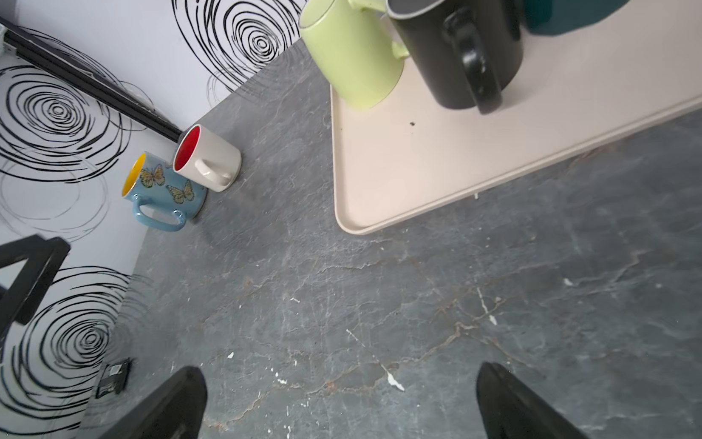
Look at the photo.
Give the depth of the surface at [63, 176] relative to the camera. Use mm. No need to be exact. about 639 mm
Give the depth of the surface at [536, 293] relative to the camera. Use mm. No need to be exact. about 186 mm
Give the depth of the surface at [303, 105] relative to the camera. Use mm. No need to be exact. about 442 mm
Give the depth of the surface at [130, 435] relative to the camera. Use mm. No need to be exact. about 62 mm
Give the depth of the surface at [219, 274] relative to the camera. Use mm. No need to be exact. about 423 mm
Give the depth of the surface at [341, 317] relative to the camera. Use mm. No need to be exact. about 268 mm
